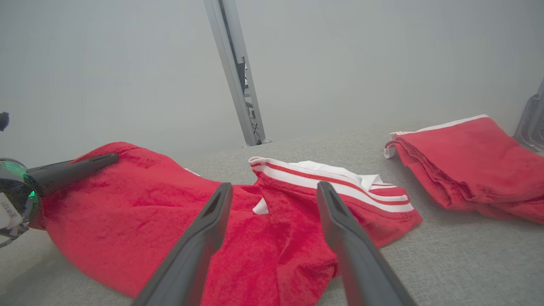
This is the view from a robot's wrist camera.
- the garment @ (178, 221) depth (m): 0.196
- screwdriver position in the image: not in frame
- point (106, 185) depth value (m): 0.227
